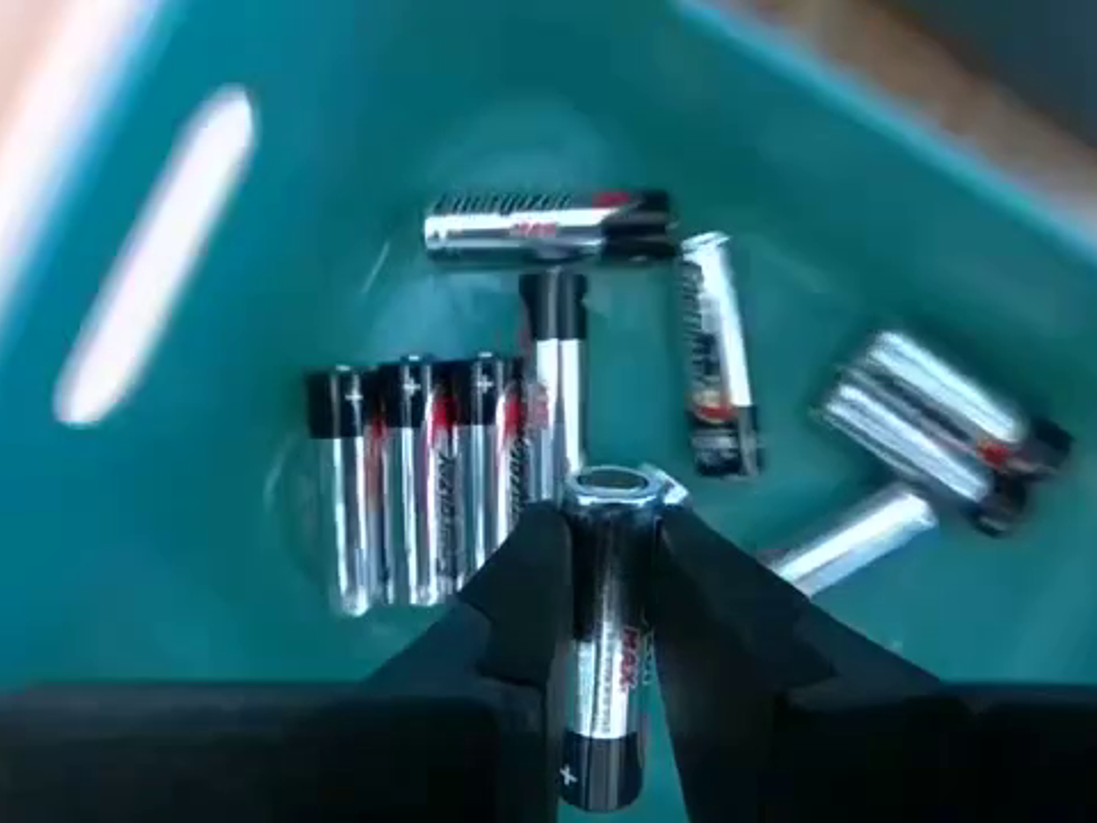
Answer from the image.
<question>From end to end, how long is the dark battery located at (x=519, y=227)? Roughly is fine.</question>
<answer>5 cm</answer>
<question>What depth would a depth sensor at the camera report for the teal plastic bin? Roughly is fine.</question>
<answer>13 cm</answer>
<question>I'd like the distance from the camera to the dark battery located at (x=519, y=227). Roughly is fine.</question>
<answer>14 cm</answer>
<question>Does the dark battery located at (x=519, y=227) measure wider than 3 cm across?</question>
<answer>No</answer>
<question>Let me check the distance from the dark battery located at (x=519, y=227) to the silver battery located at (x=890, y=517). Roughly is fine.</question>
<answer>10 cm</answer>
